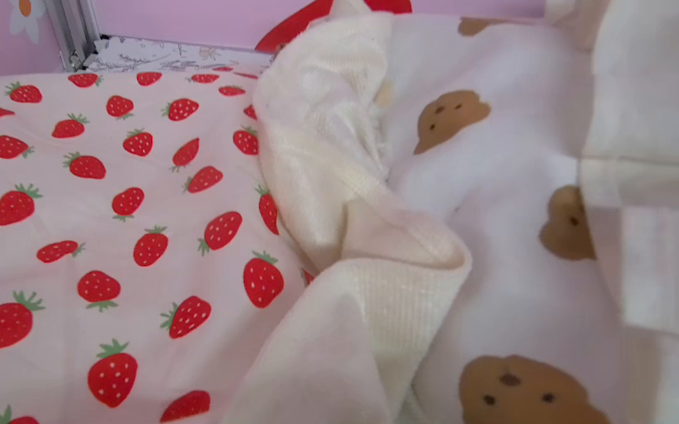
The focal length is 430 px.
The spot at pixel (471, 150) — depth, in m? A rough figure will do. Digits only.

0.20

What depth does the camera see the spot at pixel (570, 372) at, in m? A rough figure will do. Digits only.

0.13

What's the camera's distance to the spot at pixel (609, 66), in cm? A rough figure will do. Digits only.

19

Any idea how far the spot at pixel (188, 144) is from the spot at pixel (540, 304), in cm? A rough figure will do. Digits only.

15

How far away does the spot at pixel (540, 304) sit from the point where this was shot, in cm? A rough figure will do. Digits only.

15

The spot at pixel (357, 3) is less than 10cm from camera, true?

no

